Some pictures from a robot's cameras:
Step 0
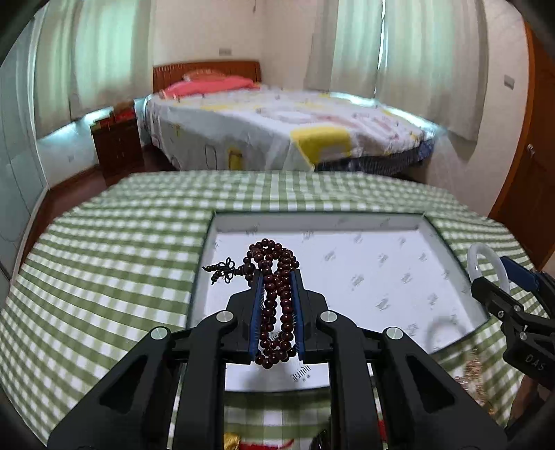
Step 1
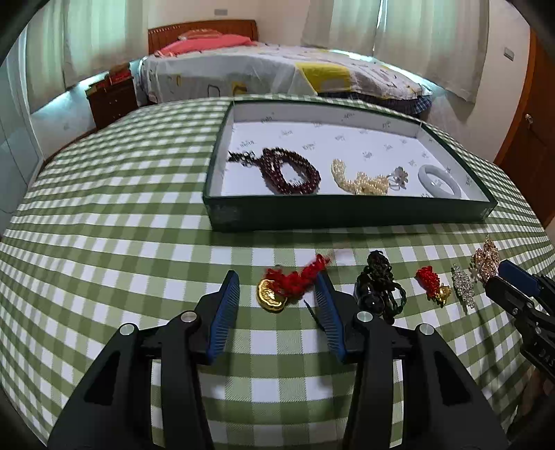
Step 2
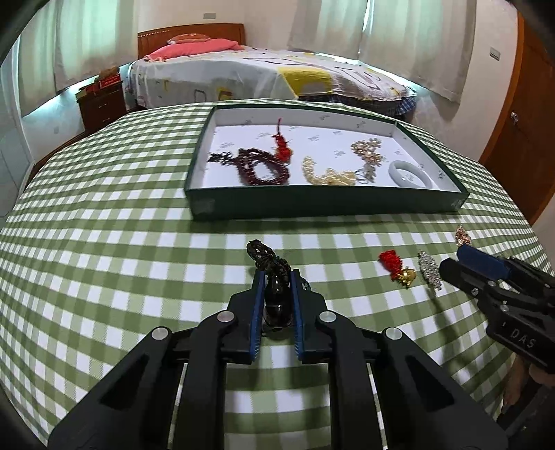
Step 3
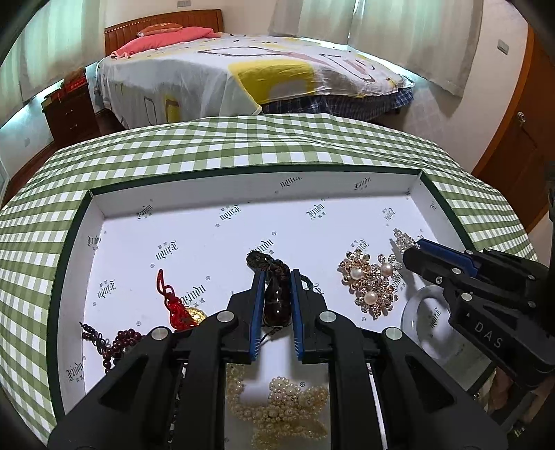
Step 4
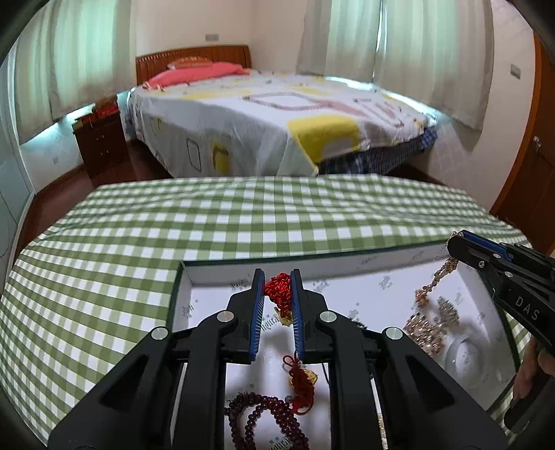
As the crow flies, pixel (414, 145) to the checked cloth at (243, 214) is 107.2 centimetres.
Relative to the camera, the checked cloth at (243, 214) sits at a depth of 26.5 centimetres.
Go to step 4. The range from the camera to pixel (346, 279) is 19.9 centimetres.
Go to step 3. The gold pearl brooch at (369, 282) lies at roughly 13.7 centimetres from the camera.
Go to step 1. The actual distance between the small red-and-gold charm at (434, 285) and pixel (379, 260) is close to 5.0 centimetres.
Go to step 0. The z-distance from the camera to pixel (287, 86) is 207.7 centimetres.
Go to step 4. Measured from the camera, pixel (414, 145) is 90.3 centimetres away.
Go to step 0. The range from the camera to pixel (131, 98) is 143.2 centimetres.
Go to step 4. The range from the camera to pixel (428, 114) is 107.7 centimetres.
